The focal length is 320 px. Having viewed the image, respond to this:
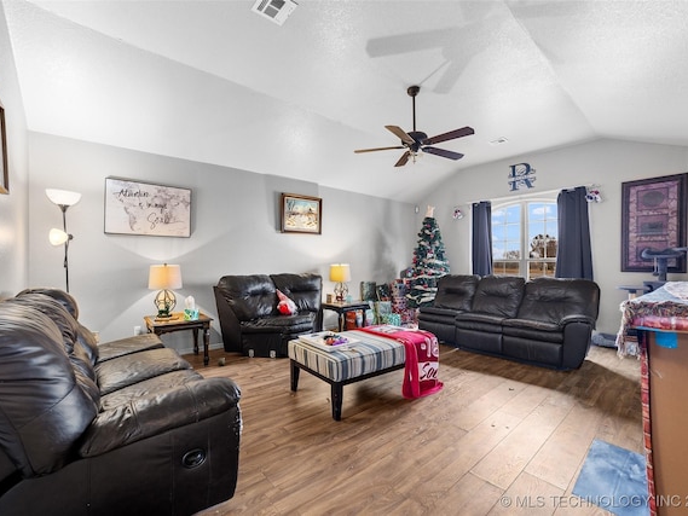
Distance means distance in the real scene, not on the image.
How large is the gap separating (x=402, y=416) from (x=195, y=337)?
2770 millimetres

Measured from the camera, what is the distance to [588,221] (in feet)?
16.6

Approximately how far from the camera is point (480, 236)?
624 cm

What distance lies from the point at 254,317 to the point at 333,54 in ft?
10.3

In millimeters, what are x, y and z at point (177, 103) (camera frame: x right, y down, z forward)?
(-1821, -1683, 3383)

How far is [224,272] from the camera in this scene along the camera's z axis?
15.0 ft

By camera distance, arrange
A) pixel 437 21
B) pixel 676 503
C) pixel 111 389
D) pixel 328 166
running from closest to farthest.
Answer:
1. pixel 676 503
2. pixel 111 389
3. pixel 437 21
4. pixel 328 166

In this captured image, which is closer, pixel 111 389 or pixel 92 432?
pixel 92 432

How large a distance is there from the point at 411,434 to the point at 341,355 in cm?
75

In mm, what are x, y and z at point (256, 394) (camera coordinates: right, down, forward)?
(-811, 1266, 2903)

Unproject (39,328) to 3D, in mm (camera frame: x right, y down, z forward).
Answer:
(-1187, 273, 1191)

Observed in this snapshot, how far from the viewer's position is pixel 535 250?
19.1 ft

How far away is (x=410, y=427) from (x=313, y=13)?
3.17 metres

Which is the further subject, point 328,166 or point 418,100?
point 328,166

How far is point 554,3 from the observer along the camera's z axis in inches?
82.8

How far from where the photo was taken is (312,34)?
2569mm

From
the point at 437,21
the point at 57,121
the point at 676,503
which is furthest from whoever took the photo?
the point at 57,121

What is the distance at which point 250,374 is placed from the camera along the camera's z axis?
3423 millimetres

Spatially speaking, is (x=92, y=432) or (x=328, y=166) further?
(x=328, y=166)

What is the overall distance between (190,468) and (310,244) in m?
4.37

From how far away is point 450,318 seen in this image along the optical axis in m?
4.53

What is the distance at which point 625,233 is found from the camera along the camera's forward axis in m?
4.74

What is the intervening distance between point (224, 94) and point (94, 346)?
108 inches
